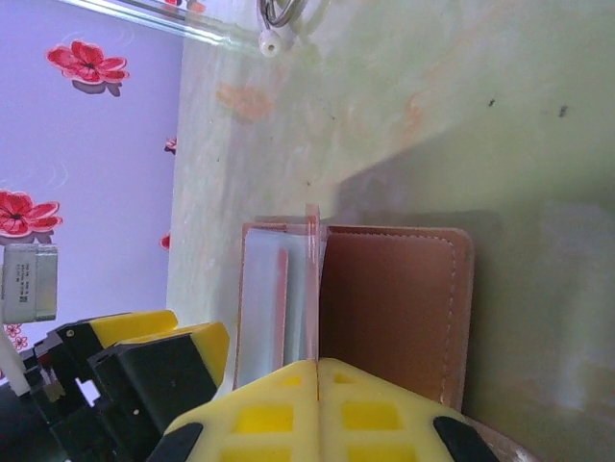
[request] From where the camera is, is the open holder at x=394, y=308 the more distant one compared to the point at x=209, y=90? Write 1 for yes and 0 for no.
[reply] 0
